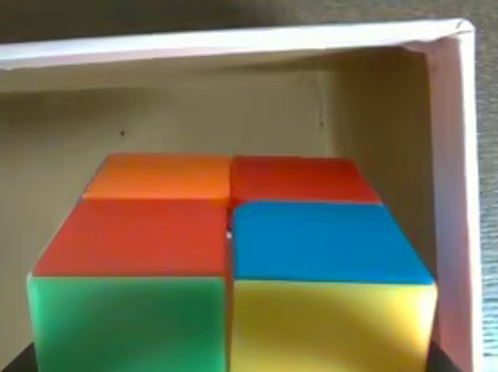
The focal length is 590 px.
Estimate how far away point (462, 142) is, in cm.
10.0
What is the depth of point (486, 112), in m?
0.197
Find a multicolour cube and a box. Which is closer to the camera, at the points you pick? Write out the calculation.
Multicolour cube: at (151, 288), depth ≈ 7.5 cm
Box: at (344, 90), depth ≈ 19.5 cm
Compare the depths: 7.5 < 19.5
Answer: multicolour cube
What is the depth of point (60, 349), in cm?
7.7
